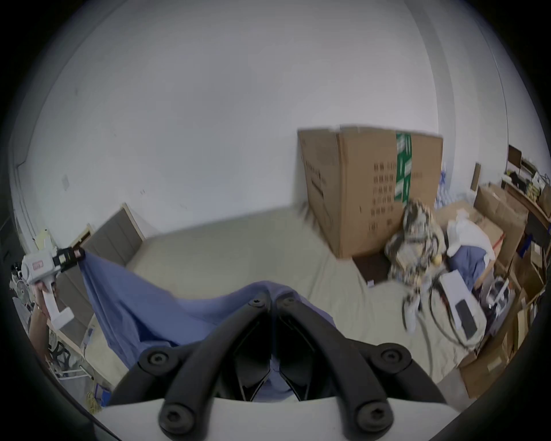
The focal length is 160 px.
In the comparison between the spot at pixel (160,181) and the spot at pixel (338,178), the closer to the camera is the spot at pixel (338,178).
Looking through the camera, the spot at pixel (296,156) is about 39 inches away.
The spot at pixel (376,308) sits 17 inches from the camera.
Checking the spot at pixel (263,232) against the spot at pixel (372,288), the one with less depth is the spot at pixel (372,288).
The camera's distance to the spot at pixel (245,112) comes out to 33 inches.
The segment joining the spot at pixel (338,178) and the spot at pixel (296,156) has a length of 23 inches.
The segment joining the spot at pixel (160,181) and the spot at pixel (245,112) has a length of 30 inches.
